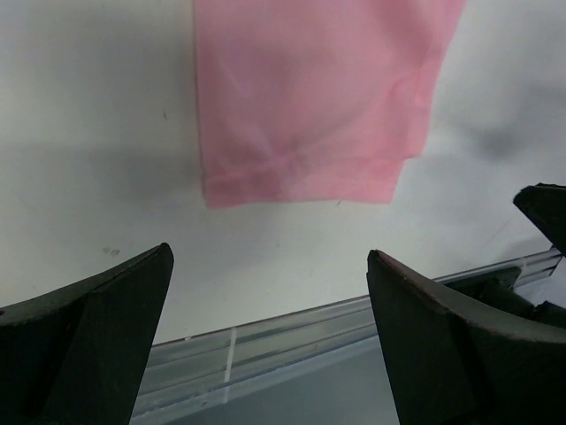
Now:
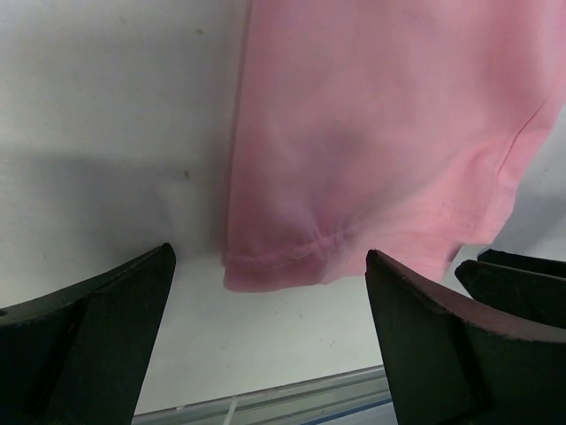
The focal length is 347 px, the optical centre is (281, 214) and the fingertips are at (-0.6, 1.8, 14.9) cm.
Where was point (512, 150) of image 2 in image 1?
[420, 77]
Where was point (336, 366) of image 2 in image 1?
[320, 295]
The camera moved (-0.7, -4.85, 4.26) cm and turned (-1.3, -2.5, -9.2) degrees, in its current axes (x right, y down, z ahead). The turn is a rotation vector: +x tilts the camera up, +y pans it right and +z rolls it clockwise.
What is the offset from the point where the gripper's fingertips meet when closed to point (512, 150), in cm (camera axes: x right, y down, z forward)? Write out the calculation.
In image 1: (420, 77)
Lens distortion: small
Corrected for the turn = (420, 77) rotated by (1.3, 2.5, 9.2) degrees = (461, 91)
Disparity in y = 91 - 150 = -59 px
Pixels from centre = 91 - 214 = -123 px
Depth = (focal length * move down - pixels from centre * move ahead) / disparity = (347 * (-4.85) - (-123) * 4.26) / (-59) = (-1682.95 - (-523.98)) / (-59) = -1158.97 / (-59) = 19.6 cm
Right of the camera ≈ 13.2 cm
Down from the camera ≈ -3.7 cm
From the fingertips = (right, down, depth) - fingertips = (13.2, -3.7, 19.6) - (-0.6, 1.8, 14.9) = (13.8, -5.5, 4.7) cm
Between the fingers? no
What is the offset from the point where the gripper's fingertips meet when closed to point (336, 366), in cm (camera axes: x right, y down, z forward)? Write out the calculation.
In image 1: (320, 295)
Lens distortion: small
Corrected for the turn = (320, 295) rotated by (1.3, 2.5, 9.2) degrees = (322, 294)
Disparity in y = 294 - 366 = -72 px
Pixels from centre = 294 - 214 = 80 px
Depth = (focal length * move down - pixels from centre * move ahead) / disparity = (347 * (-4.85) - 80 * 4.26) / (-72) = (-1682.95 - 340.8) / (-72) = -2023.75 / (-72) = 28.1 cm
Right of the camera = (x - centre x) * depth / focal length = (336 - 281) * 28.1 / 347 = 4.5 cm
Down from the camera = (y - centre y) * depth / focal length = (366 - 214) * 28.1 / 347 = 12.3 cm
From the fingertips = (right, down, depth) - fingertips = (4.5, 12.3, 28.1) - (-0.6, 1.8, 14.9) = (5.1, 10.5, 13.2) cm
Between the fingers? no
